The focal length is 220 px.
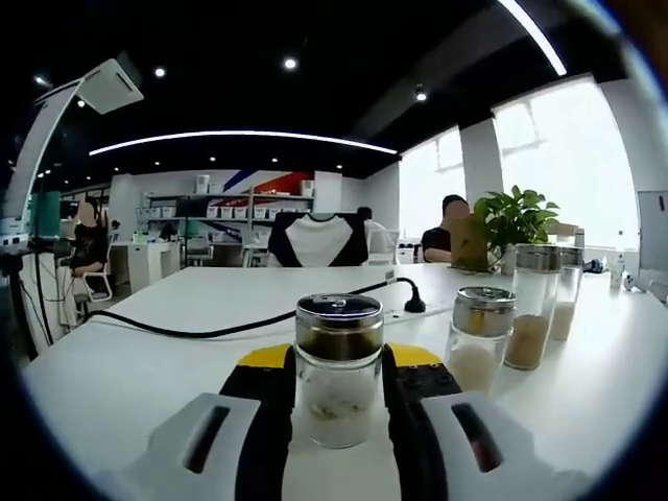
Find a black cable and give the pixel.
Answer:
(208, 334)

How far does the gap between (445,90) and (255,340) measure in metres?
3.283

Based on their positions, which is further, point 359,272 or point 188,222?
point 188,222

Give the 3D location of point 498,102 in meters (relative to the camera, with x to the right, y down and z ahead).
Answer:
(1.998, -1.870, 1.780)

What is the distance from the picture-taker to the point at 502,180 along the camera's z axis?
1.985 metres

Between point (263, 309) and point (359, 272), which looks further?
point (359, 272)

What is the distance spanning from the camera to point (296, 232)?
102.8 centimetres

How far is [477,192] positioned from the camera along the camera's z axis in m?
2.372

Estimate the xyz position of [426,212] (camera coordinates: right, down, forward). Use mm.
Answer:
(1415, -622, 3451)

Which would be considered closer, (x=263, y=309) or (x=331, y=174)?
(x=263, y=309)

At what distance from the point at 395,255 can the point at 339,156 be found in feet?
10.359

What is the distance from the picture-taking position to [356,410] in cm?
9.0

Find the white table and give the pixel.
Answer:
(136,365)

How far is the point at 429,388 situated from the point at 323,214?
1049 mm

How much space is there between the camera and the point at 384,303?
0.394 metres

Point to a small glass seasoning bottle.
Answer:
[337,402]

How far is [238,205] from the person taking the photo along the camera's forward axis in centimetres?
443.7

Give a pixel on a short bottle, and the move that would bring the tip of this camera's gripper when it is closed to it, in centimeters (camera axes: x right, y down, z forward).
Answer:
(478,339), offset (8.3, 0.2, -2.2)

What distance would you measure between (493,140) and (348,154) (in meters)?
3.346

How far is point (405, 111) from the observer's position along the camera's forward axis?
282.0 cm

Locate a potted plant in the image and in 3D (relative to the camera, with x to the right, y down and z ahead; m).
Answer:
(514, 221), at (0.659, -0.106, 0.646)

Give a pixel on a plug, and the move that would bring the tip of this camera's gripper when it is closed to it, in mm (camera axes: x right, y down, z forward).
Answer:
(414,305), offset (122, 40, 213)

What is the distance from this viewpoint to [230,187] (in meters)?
4.502
